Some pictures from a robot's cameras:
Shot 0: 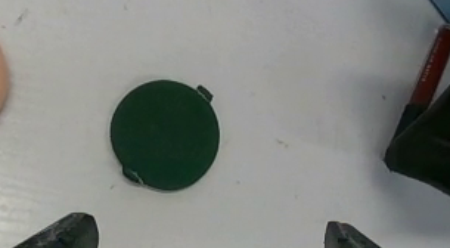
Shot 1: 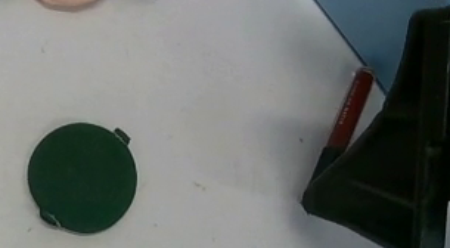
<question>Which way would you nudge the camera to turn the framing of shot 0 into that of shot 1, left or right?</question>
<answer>Right.</answer>
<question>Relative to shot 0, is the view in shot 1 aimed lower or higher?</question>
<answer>Higher.</answer>
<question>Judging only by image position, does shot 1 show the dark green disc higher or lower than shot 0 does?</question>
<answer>Lower.</answer>
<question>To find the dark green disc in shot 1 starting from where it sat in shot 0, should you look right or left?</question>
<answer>Left.</answer>
